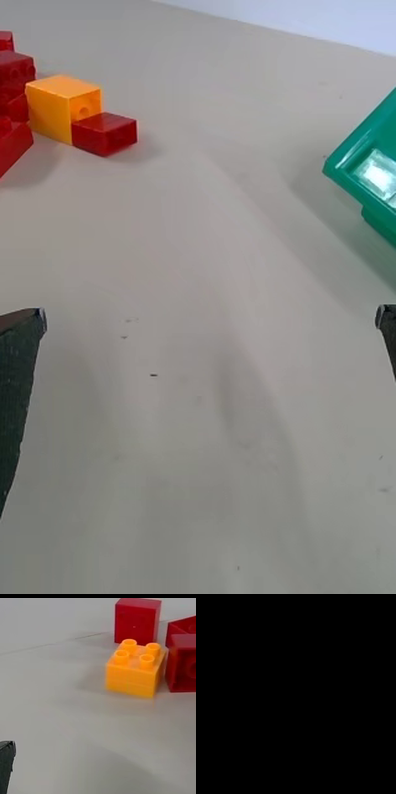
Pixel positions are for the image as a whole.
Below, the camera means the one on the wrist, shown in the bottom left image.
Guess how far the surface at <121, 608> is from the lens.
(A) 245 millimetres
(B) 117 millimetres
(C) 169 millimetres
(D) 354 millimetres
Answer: A
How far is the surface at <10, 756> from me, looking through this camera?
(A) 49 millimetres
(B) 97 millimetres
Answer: B
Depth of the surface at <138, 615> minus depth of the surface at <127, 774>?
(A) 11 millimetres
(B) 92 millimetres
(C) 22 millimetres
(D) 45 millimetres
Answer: B
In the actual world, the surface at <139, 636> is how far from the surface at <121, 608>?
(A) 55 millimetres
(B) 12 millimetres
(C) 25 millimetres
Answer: C
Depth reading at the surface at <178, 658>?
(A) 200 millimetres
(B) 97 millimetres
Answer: A
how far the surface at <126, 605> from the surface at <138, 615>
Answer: 11 millimetres
